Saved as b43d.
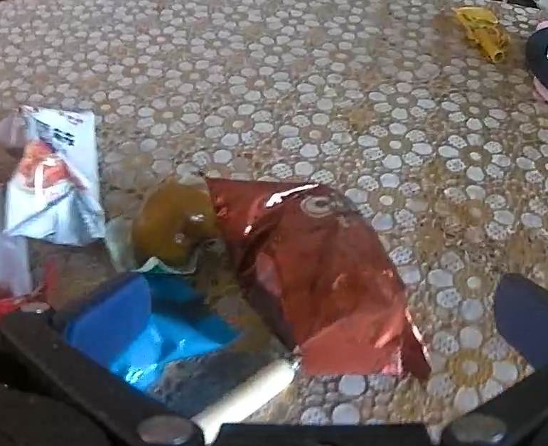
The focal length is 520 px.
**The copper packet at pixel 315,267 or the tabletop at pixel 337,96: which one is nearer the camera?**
the copper packet

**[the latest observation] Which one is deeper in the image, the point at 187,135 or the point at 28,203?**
the point at 187,135

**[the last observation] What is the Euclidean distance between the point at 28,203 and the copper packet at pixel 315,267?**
about 5.3 inches

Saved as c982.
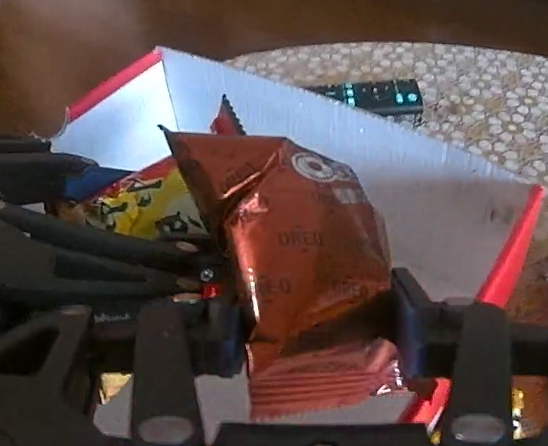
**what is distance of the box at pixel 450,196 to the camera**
about 10.6 inches

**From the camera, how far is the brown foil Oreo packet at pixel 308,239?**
about 4.7 inches

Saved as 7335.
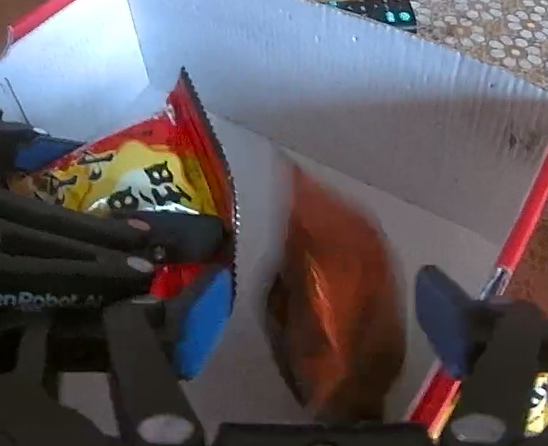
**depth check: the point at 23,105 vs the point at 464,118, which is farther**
the point at 23,105

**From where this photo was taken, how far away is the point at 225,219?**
about 7.9 inches

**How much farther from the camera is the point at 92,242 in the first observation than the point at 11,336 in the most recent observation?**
7.3 inches

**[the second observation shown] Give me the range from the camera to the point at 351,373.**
about 4.6 inches

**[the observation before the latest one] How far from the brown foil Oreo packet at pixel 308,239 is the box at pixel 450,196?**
about 6.8 inches

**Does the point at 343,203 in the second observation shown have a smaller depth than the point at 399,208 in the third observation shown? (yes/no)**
yes

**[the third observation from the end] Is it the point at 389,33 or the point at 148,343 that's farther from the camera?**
the point at 389,33

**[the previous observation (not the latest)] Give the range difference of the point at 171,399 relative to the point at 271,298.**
about -1.7 inches

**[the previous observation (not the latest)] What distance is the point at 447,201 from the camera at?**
about 10.7 inches

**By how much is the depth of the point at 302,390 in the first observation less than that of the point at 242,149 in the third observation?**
4.6 inches

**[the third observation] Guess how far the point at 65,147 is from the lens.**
about 8.1 inches

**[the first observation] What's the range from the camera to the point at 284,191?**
about 8.2 inches

